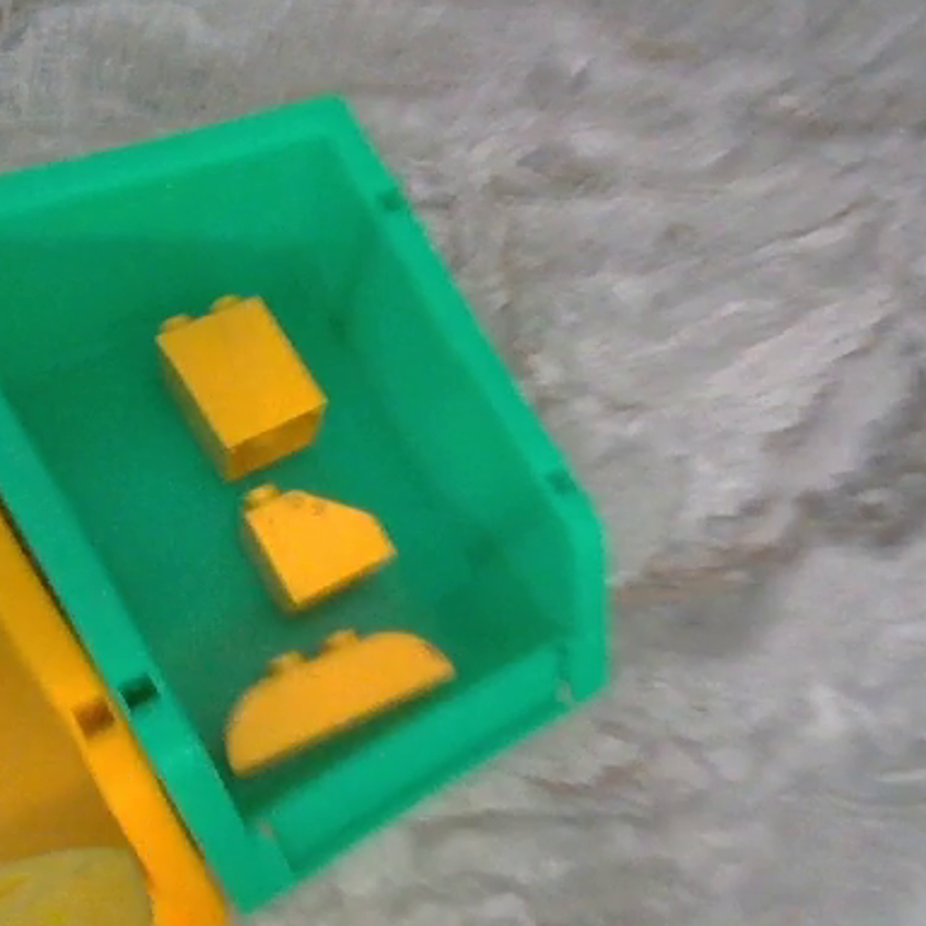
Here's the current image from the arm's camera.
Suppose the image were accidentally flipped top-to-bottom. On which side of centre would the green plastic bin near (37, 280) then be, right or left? left
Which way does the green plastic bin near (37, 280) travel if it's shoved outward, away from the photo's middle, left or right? left
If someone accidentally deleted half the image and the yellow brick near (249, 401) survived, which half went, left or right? right
